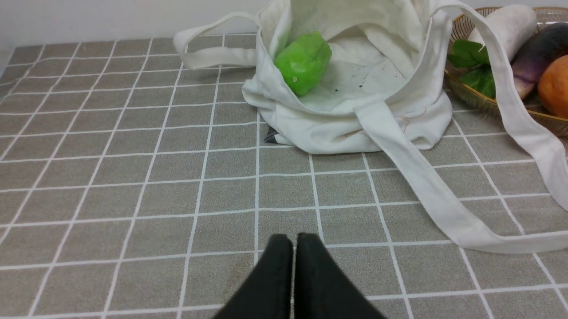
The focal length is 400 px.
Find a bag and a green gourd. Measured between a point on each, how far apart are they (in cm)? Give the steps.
Bag: pixel (350, 128), depth ≈ 32.0 cm
Green gourd: pixel (304, 62), depth ≈ 34.1 cm
Offset across the image ≈ 6.9 cm
Depth offset = 34.1 - 32.0 = 2.1 cm
Straight-line distance = √(offset across the image² + depth offset²) = √(6.9² + 2.1²) = 7.2 cm
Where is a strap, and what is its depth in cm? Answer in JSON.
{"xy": [422, 186], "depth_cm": 27.3}
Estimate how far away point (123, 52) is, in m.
0.486
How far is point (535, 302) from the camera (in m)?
0.240
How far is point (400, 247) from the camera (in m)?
0.270
